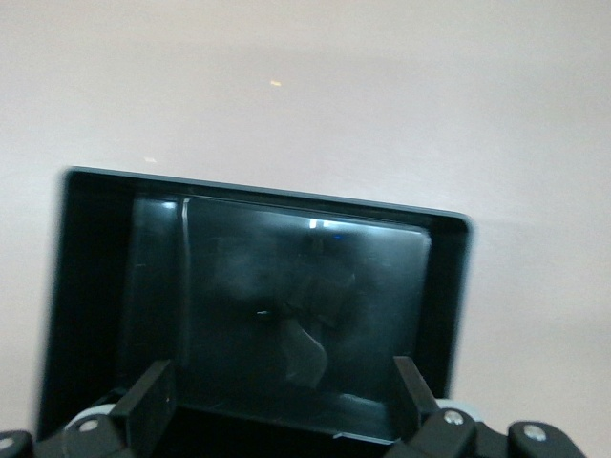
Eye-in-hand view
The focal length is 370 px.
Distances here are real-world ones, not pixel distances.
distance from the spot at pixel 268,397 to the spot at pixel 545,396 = 268 millimeters
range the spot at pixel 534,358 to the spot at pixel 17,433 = 394 millimeters
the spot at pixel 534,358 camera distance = 351 millimeters
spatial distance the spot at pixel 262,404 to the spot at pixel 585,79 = 442 millimeters
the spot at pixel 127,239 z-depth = 380 millimeters
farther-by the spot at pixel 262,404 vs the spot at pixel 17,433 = 273 millimeters
